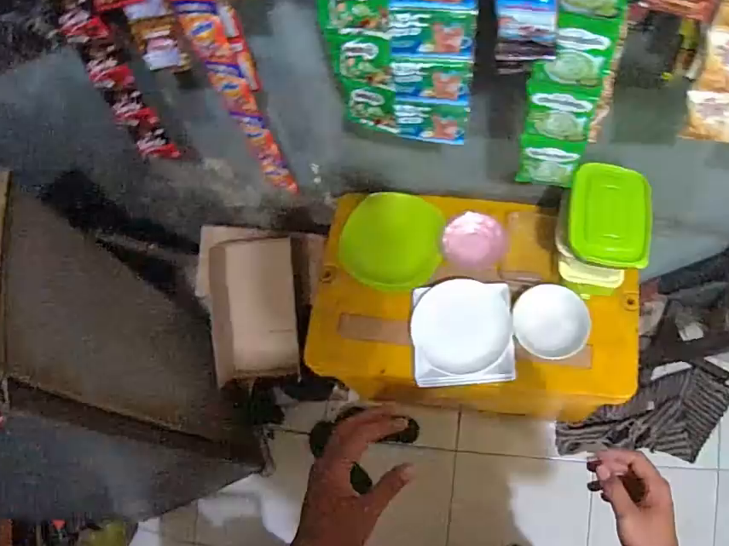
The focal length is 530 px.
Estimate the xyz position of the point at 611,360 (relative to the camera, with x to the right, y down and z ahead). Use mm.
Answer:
(517, 176, 1006)

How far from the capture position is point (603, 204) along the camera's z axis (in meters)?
0.891

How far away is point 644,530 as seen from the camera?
0.410 m

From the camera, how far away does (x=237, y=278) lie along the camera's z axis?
1.488 metres

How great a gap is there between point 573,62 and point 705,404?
1.272 metres

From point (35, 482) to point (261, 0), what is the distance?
1464 mm

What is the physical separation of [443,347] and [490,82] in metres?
0.530

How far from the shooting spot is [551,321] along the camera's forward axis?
1004 mm

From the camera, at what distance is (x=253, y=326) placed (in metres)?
1.503

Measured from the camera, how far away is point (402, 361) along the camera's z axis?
3.636 ft

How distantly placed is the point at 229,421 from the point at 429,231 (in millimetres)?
833

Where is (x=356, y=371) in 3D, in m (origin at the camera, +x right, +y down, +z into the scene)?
(-0.020, 0.213, 1.138)

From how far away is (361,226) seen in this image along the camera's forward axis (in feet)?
3.995

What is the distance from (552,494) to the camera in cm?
128.6

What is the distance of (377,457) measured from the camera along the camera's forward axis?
57.32 inches

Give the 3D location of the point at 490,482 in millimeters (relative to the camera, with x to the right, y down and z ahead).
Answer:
(349, 597, 1380)

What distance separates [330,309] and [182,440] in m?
0.719
